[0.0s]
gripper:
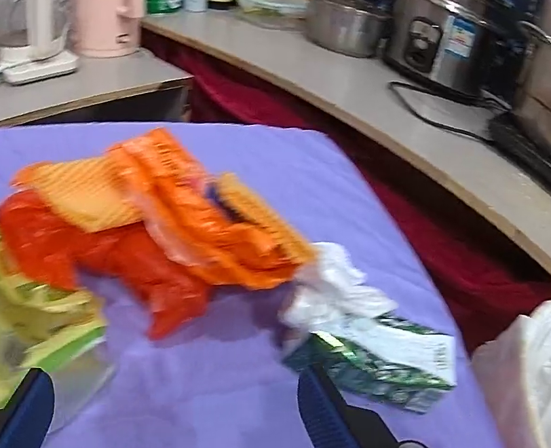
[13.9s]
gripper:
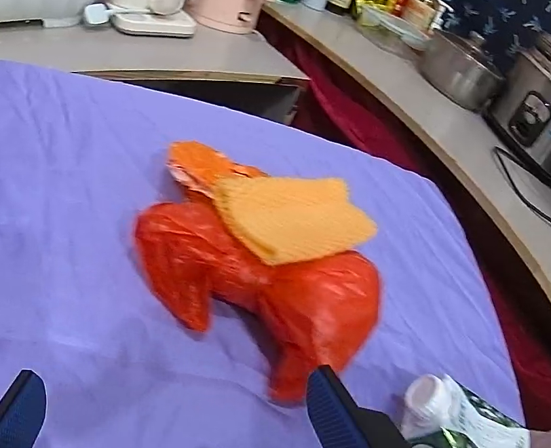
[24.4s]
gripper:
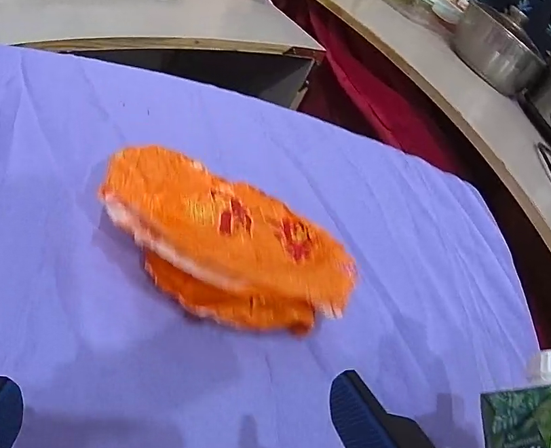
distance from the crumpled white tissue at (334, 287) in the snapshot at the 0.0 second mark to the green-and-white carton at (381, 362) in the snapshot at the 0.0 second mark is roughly 2.4 inches
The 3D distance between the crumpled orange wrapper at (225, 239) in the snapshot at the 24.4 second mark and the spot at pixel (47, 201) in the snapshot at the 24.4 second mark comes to 3.8 inches.
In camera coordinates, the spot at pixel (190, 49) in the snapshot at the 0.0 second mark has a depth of 30.5 inches.
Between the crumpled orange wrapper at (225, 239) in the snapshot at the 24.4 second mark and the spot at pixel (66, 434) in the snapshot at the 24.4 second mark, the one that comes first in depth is the spot at pixel (66, 434) in the snapshot at the 24.4 second mark.
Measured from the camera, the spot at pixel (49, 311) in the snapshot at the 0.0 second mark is 7.5 inches away.
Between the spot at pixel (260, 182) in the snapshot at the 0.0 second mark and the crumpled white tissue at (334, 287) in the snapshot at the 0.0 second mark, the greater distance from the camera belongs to the spot at pixel (260, 182) in the snapshot at the 0.0 second mark.
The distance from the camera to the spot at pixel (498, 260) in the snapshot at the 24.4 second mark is 14.1 inches.
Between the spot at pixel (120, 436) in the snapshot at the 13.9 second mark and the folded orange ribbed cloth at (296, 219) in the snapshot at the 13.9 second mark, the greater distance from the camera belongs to the folded orange ribbed cloth at (296, 219) in the snapshot at the 13.9 second mark.
